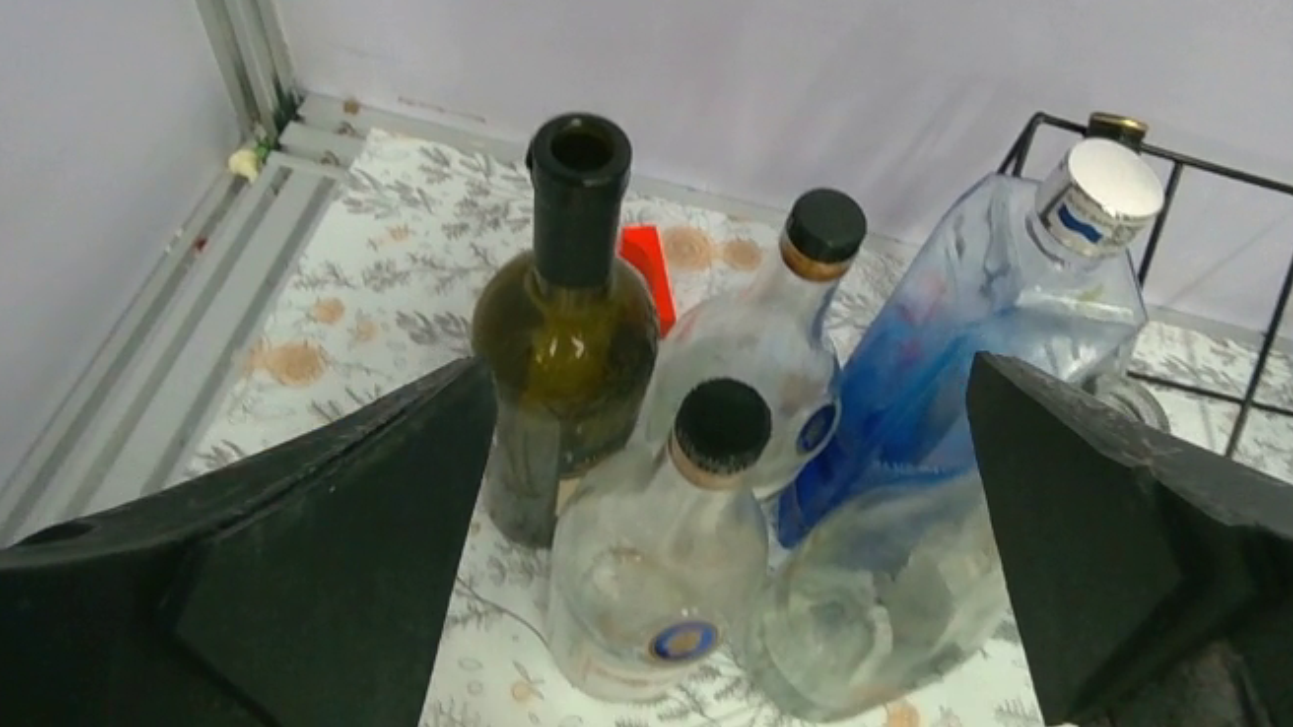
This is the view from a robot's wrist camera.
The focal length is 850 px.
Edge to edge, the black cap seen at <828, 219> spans 1.1 in.
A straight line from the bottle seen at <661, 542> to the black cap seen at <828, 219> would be 5.1 in long.
